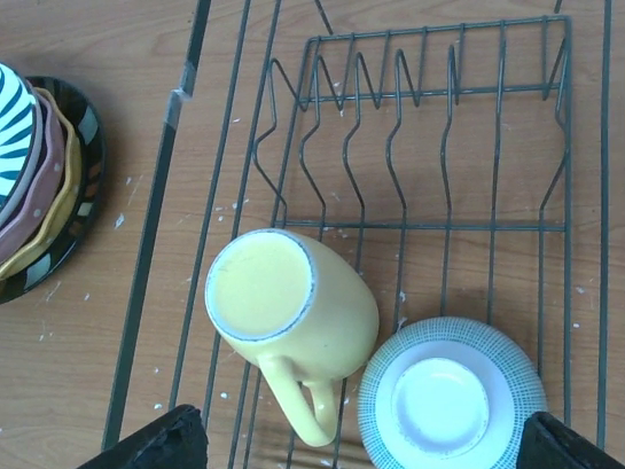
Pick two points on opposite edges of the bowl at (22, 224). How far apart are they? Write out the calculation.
Real span: about 12.1 cm
Opposite edges: (12, 254), (56, 113)
Apparent span = sqrt((56 - 12)^2 + (254 - 113)^2) = 148 px
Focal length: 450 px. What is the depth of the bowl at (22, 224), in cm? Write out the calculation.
Distance = focal length * real span / apparent span = 450 * 12.1 / 148 = 36.8 cm
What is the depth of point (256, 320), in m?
0.208
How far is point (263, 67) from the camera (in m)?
0.385
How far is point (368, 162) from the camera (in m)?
0.347
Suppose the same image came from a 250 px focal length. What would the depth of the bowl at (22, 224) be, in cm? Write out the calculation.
Distance = focal length * real span / apparent span = 250 * 12.1 / 148 = 20.4 cm
